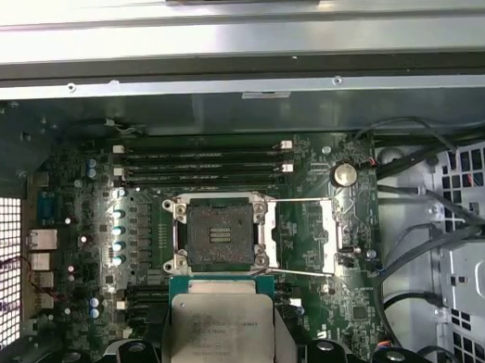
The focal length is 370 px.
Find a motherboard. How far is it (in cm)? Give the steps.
Location: (144, 211)
Opposite edges: (55, 246), (378, 245)
Span in pixels = √((378 − 55)² + (246 − 245)²) = 323 px
True span ≈ 28.2 cm
Distance = focal length × true span ÷ span in pixels = 370 × 28.2 ÷ 323 = 32.3 cm
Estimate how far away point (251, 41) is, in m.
0.365
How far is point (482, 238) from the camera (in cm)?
25.9
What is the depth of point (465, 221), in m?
0.300
